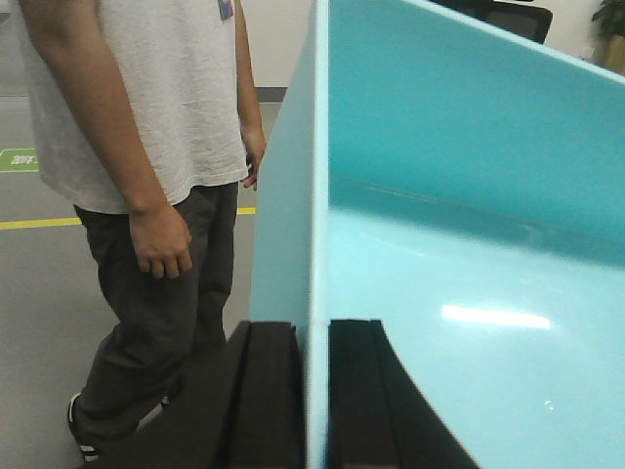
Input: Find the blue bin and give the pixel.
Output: (459, 225)
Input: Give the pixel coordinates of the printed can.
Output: printed can not visible
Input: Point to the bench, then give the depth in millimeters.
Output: not in view
